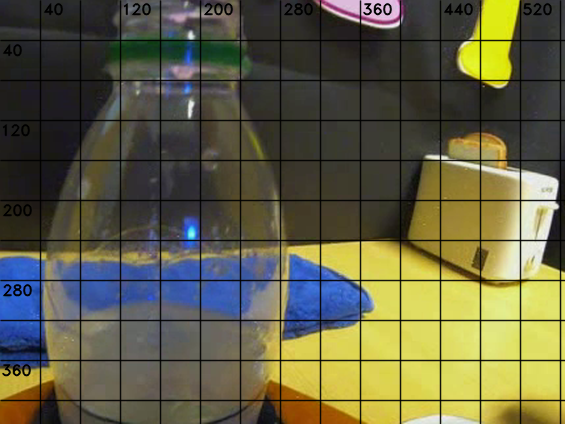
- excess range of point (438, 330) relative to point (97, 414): 0.335m
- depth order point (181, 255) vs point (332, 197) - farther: Point (332, 197)
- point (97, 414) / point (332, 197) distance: 0.489m
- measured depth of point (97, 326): 0.083m
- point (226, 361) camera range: 0.093m
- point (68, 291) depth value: 0.083m
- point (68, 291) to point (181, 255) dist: 0.028m
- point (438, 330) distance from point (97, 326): 0.418m
